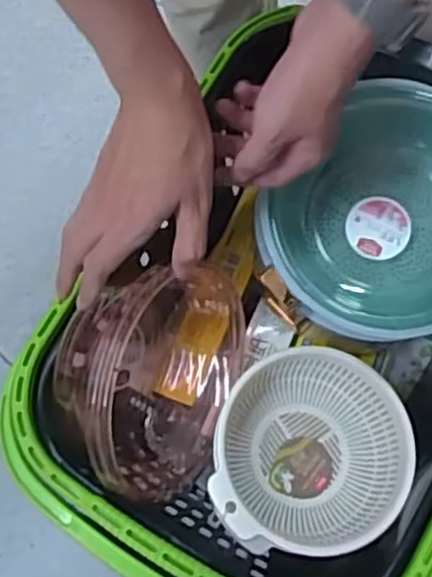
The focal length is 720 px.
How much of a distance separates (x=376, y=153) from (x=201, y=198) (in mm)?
258

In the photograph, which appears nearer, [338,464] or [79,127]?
[338,464]

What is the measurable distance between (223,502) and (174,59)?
13.70 inches

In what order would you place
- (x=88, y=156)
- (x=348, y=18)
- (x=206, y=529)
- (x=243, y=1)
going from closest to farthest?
(x=348, y=18) < (x=206, y=529) < (x=243, y=1) < (x=88, y=156)

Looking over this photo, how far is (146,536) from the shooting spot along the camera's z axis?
1.832ft

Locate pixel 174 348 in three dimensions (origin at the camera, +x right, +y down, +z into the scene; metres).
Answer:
(-0.042, 0.059, 0.728)

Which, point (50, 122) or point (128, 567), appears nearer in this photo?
point (128, 567)

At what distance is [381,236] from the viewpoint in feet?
2.20

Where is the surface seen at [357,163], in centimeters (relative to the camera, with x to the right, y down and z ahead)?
(13.8, -12.2, 68.8)

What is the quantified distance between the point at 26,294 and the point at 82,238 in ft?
1.93

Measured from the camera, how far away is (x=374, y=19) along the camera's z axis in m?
0.42

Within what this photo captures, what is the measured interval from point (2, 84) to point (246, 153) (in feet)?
2.62

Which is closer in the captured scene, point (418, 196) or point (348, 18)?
point (348, 18)

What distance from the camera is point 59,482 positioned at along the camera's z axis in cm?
57.6

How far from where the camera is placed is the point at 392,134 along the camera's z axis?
0.68m

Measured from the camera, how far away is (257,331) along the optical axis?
2.445ft

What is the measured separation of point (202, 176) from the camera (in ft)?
1.62

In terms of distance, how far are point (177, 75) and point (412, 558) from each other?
0.39 m

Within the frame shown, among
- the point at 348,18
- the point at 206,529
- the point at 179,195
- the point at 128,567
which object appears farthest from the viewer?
the point at 206,529

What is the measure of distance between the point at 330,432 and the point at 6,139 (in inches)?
29.46

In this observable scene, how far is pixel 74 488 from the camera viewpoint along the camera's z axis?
0.57m

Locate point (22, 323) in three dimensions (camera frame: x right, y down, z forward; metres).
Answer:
(-0.286, 0.050, 1.072)

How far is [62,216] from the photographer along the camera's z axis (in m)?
1.13
